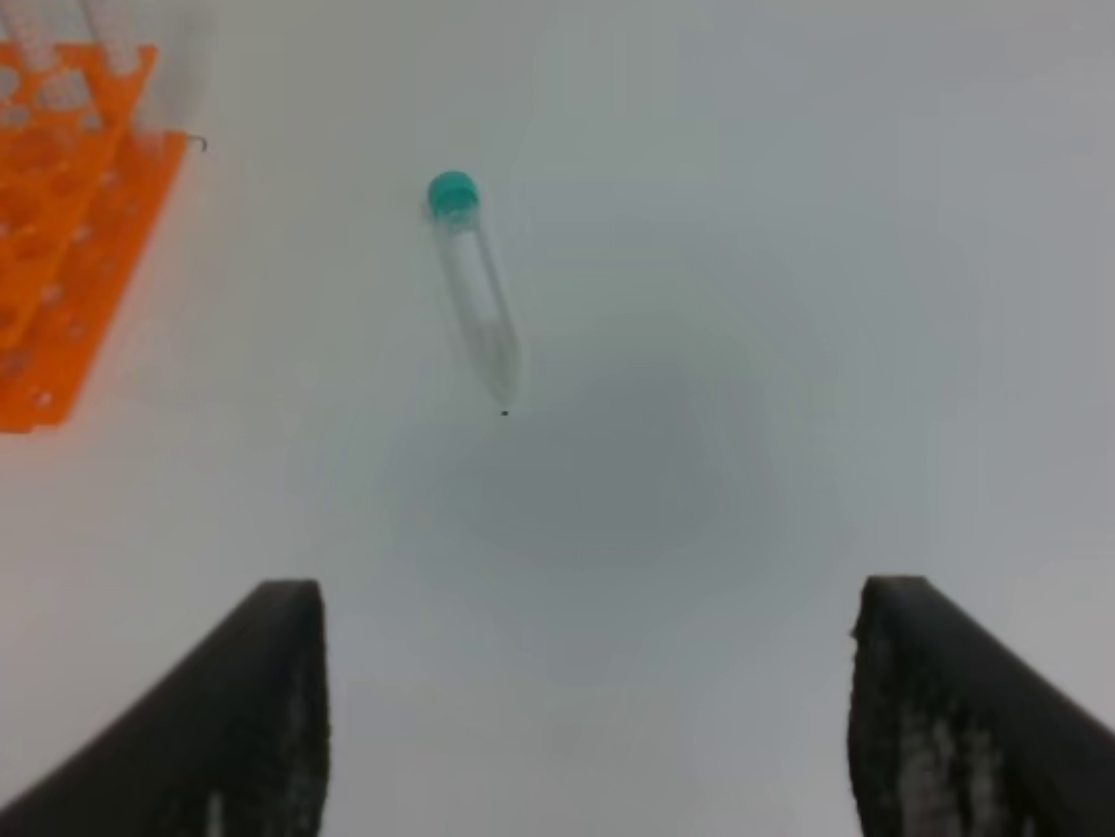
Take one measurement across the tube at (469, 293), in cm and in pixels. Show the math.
Physical size ≈ 2.2 cm
Edges: (451, 298), (503, 285)
Size in the image = √((503 − 451)² + (298 − 285)²) = 54 px
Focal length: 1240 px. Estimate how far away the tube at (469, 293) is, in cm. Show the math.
Depth = focal length × physical size / size in the image = 1240 × 2.2 / 54 = 50.5 cm
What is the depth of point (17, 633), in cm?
10.4
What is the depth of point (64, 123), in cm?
50.6
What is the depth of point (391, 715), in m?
0.387
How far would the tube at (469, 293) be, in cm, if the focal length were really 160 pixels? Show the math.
Depth = focal length × physical size / size in the image = 160 × 2.2 / 54 = 6.5 cm
